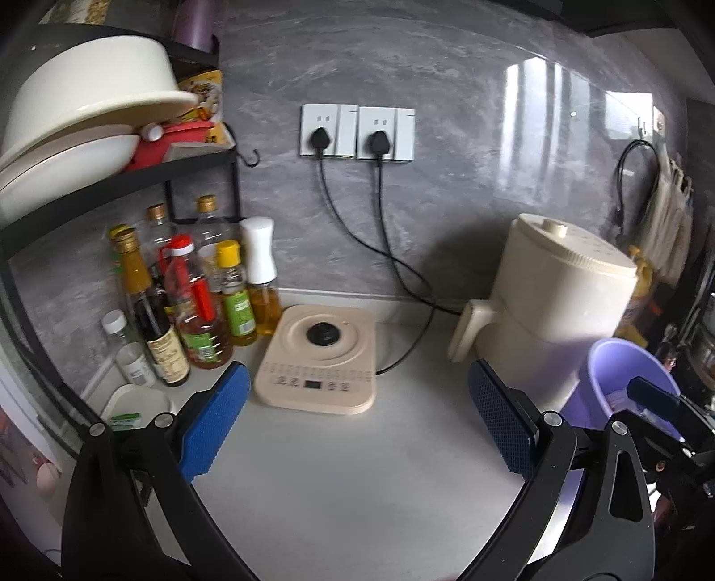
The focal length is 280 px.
The point at 367,62 is at a depth of 0.319 meters.
Looking through the camera, the point at 387,306 is about 0.523 meters away.
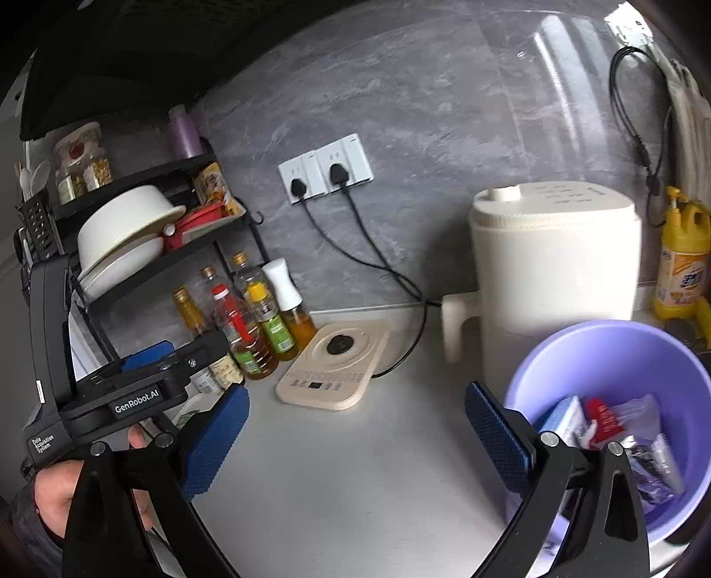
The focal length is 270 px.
The point at 493,127 is at a depth of 0.314 meters.
Looking through the camera, the point at 358,431 is about 0.368 meters away.
